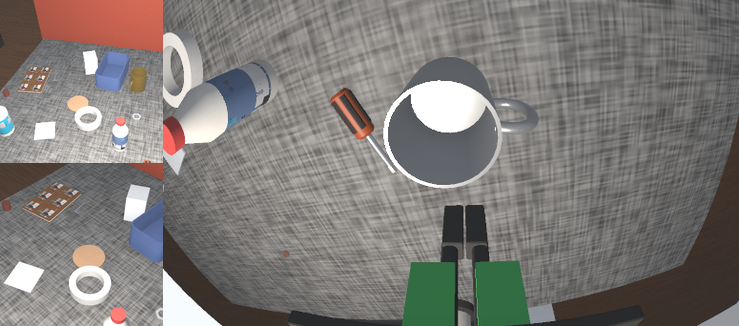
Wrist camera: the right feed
[request] Which is the far one, the bottle at (219, 105) or the mug at (449, 125)?
[reply] mug
[request] What distance separates the screwdriver at (357, 121) from the camera, in mm? Digits only.
[reply] 271
[request] Give me the depth of the tile at (171, 160). In mm, please. Digits only.
[reply] 334
[request] camera to pixel (579, 306) distance pls
In mm, please. Digits only.
[reply] 1822
[request] I'd like the distance from the camera to pixel (589, 166). In mm, please. Digits only.
[reply] 315
[request] Roughly how far is the bottle at (219, 105) from the tile at (171, 160) in the actual scene, in mm? Digits only.
[reply] 367
[request] I'm trying to figure out if pixel (289, 2) or pixel (664, 216) is closer to the camera. Which?
[reply] pixel (289, 2)
